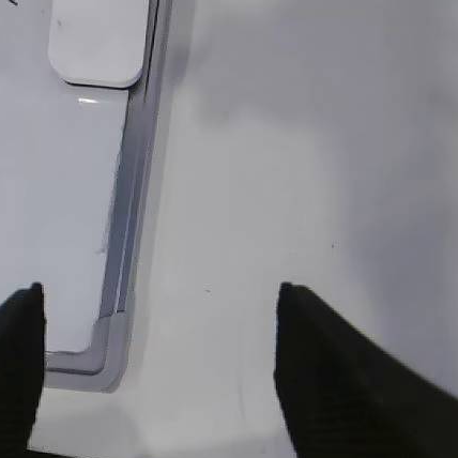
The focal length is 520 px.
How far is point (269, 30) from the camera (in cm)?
37.4
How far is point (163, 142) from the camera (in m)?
0.360
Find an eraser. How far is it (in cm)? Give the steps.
Position in the image: (100, 29)
Edge pixels: (51, 24), (146, 32)
Apparent size = √((146 − 51)² + (32 − 24)²) = 95 px
Physical size ≈ 6.0 cm
Depth = focal length × physical size ÷ apparent size = 520 × 6.0 ÷ 95 = 32.8 cm
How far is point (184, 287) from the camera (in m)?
0.343
